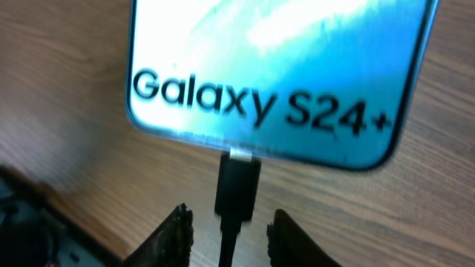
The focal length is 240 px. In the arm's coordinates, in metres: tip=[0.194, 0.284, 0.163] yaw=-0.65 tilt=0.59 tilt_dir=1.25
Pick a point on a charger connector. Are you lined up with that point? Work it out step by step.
Charger connector: pixel (237, 182)
Where the gripper would land: (234, 220)
Error right in the picture ≈ 0.006 m
Error up in the picture ≈ 0.017 m
Picture right, in the arm's axes = (cos(yaw), sin(yaw)) = (cos(-0.65), sin(-0.65)) = (0.796, -0.605)
Picture up, in the arm's axes = (-sin(yaw), cos(yaw)) = (0.605, 0.796)
Move = error right * picture right + error up * picture up = 0.006 * (0.796, -0.605) + 0.017 * (0.605, 0.796) = (0.015, 0.010) m
New position = tip + move = (0.194, 0.284) + (0.015, 0.010) = (0.209, 0.294) m
Distance to move = sqrt(0.015^2 + 0.010^2) = 0.018 m
Lined up (within 0.02 m)? 0.018 < 0.02, so yes
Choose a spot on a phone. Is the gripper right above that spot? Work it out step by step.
Phone: pixel (274, 51)
Where the gripper would land: (234, 220)
Error right in the picture ≈ 0.018 m
Error up in the picture ≈ 0.050 m
Picture right, in the arm's axes = (cos(yaw), sin(yaw)) = (cos(-0.65), sin(-0.65)) = (0.796, -0.605)
Picture up, in the arm's axes = (-sin(yaw), cos(yaw)) = (0.605, 0.796)
Move = error right * picture right + error up * picture up = 0.018 * (0.796, -0.605) + 0.050 * (0.605, 0.796) = (0.045, 0.029) m
New position = tip + move = (0.194, 0.284) + (0.045, 0.029) = (0.239, 0.313) m
Distance to move = sqrt(0.045^2 + 0.029^2) = 0.054 m
Lined up (within 0.02 m)? 0.054 >= 0.02, so no
